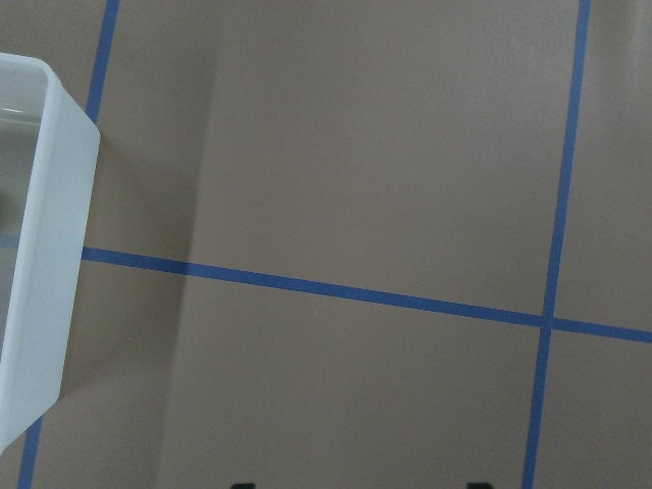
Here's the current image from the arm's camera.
point (25,63) camera distance: 27.2 centimeters.
depth reading for point (587,413): 41.1 centimeters.
estimated depth of point (634,432): 41.5 centimeters.
est. distance point (587,413) to point (462,213): 20.6 centimeters.
point (462,213) camera depth: 40.5 centimeters.
depth at point (162,48): 38.3 centimeters.
point (77,53) depth (from camera): 37.6 centimeters.
point (104,30) camera distance: 37.9 centimeters.
